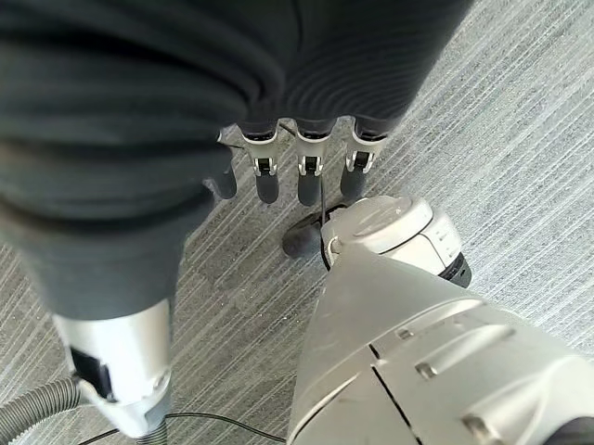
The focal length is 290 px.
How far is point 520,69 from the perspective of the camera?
49.8 cm

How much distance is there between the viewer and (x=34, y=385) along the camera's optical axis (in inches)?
30.76

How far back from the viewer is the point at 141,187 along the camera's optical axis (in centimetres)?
5.3

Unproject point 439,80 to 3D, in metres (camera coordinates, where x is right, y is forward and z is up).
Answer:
(0.279, 0.518, 0.281)

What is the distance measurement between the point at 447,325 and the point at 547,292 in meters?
0.624

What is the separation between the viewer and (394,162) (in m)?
0.557

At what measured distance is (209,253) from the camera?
2.107ft

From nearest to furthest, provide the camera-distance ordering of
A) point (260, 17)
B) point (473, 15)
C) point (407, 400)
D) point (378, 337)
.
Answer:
point (260, 17), point (407, 400), point (378, 337), point (473, 15)

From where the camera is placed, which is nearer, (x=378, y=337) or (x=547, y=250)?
(x=378, y=337)

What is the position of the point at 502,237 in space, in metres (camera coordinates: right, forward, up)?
(0.425, 0.566, 0.003)

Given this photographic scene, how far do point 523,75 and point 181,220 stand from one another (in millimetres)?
676

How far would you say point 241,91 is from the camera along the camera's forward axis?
0.220 ft

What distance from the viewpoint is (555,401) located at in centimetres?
9.2

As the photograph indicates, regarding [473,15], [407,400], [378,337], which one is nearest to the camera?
[407,400]

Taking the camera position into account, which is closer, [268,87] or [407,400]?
[268,87]

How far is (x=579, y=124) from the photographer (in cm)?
50.2

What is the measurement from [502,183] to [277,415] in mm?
703

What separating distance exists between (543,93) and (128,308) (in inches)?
27.77

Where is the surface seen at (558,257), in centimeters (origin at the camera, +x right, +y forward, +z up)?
(53.1, 56.0, -3.4)

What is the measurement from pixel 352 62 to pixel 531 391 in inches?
4.47

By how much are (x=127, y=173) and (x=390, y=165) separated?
574 millimetres

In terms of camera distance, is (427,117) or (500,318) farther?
(427,117)

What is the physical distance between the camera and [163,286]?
0.227ft
